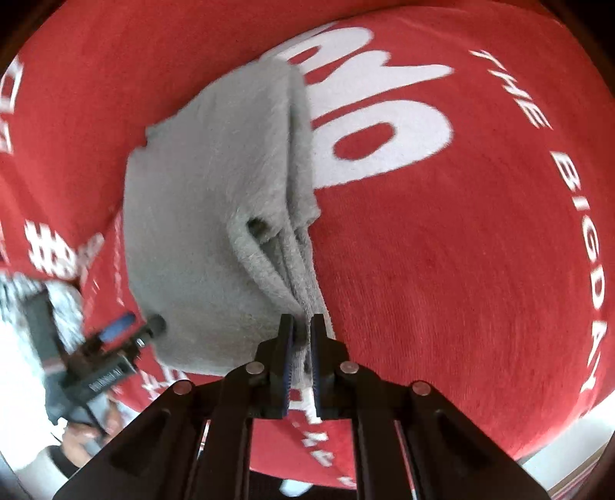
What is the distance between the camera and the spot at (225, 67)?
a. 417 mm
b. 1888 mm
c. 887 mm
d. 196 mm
d. 196 mm
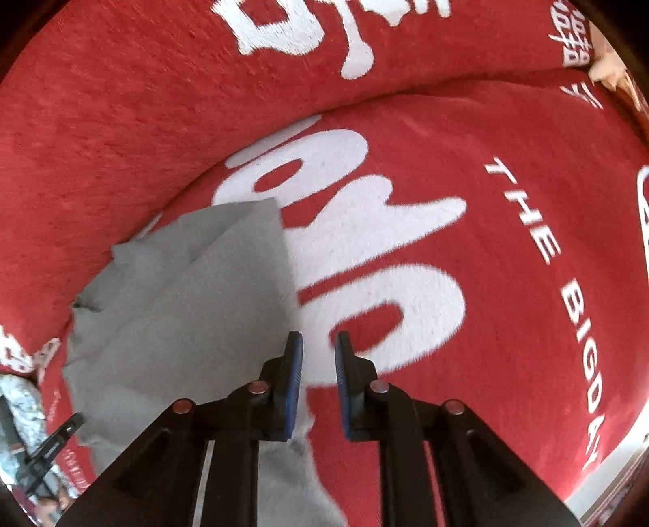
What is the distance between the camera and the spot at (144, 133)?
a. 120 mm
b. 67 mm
a. 120 mm
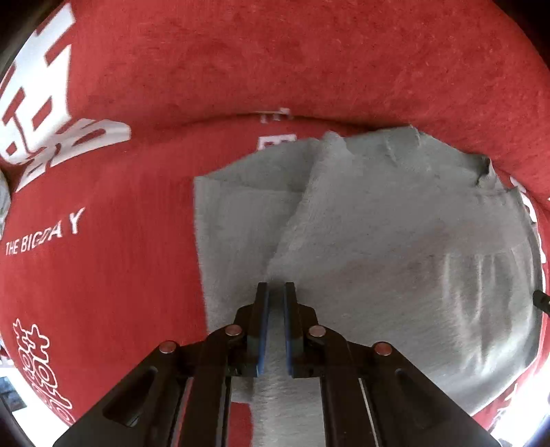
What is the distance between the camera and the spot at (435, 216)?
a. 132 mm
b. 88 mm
a. 132 mm
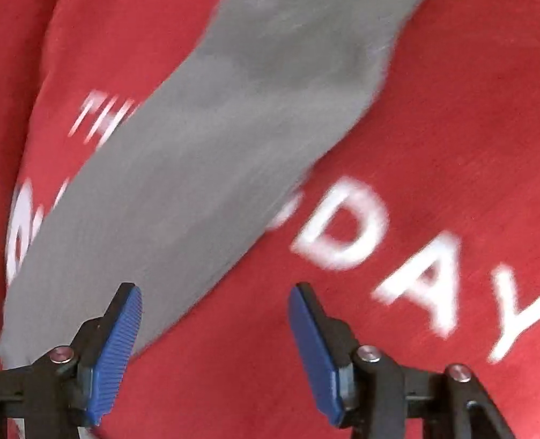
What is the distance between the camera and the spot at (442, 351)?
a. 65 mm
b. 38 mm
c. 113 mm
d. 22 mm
c. 113 mm
